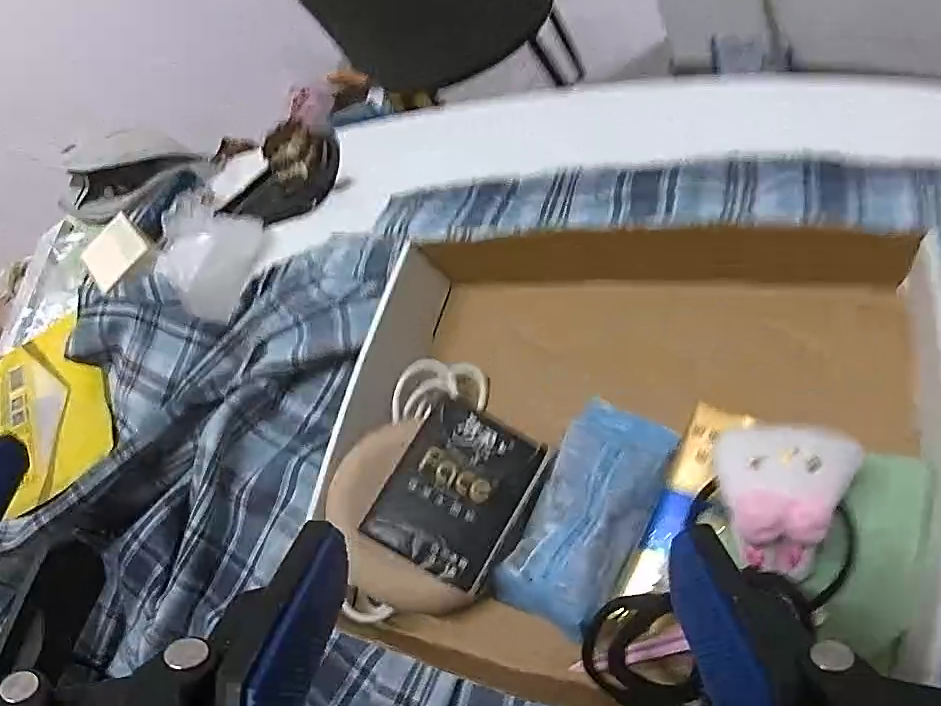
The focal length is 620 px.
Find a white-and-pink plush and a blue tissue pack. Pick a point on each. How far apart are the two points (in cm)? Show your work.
White-and-pink plush: at (780, 494), depth ~ 16.0 cm
Blue tissue pack: at (586, 504), depth ~ 21.8 cm
Offset across the image ~ 5.0 cm
Depth offset = 21.8 - 16.0 = 5.8 cm
Total distance = sqrt(offset across the image**2 + depth offset**2) = sqrt(5.0**2 + 5.8**2) = 7.7 cm
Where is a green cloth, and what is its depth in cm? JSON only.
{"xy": [894, 545], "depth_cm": 17.0}
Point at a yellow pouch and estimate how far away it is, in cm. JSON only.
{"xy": [33, 407], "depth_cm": 40.5}
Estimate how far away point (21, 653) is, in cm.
9.8
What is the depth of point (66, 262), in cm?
48.5
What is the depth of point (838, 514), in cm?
17.7
